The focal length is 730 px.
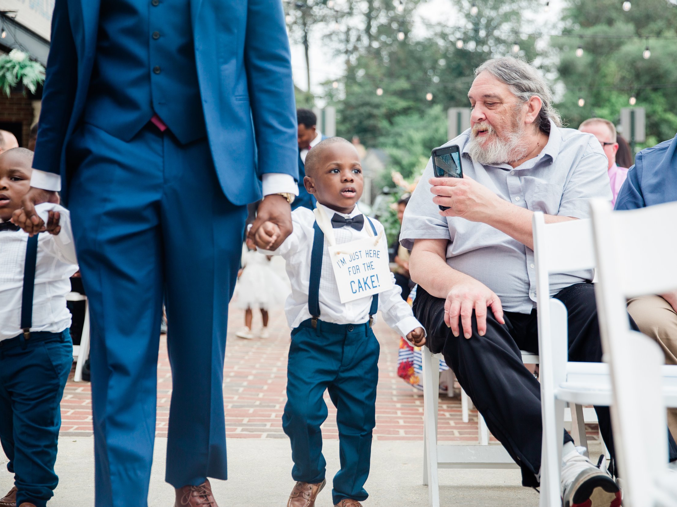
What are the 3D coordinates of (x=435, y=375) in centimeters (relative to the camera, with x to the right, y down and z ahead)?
(40, 51, 303)

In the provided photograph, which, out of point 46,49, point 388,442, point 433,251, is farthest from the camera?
point 46,49

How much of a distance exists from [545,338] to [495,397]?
0.50 m

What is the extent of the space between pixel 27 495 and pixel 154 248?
1157mm

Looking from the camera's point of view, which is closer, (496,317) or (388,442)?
(496,317)

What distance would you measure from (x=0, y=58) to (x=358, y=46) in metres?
36.0

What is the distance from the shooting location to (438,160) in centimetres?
298

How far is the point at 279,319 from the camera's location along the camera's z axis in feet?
34.4

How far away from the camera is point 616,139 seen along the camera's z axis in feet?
22.5

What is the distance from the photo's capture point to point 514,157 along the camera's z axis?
317 centimetres

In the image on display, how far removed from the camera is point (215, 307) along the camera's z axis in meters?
2.23

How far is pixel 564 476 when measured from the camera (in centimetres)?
218

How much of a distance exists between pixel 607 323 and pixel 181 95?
4.73 feet

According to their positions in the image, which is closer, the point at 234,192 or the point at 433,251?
the point at 234,192

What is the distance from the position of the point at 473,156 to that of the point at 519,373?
1096 mm

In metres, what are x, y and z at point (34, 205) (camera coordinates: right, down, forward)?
(-0.94, -0.15, 2.26)

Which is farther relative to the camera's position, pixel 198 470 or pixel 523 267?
pixel 523 267

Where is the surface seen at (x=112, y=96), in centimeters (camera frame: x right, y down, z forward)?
(-66, -46, 213)

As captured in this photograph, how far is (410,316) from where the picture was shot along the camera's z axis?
291 cm

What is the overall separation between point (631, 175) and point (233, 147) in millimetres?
1975

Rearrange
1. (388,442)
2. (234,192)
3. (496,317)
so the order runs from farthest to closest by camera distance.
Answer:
(388,442)
(496,317)
(234,192)

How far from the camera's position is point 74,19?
212cm

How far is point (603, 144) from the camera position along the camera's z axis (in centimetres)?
615
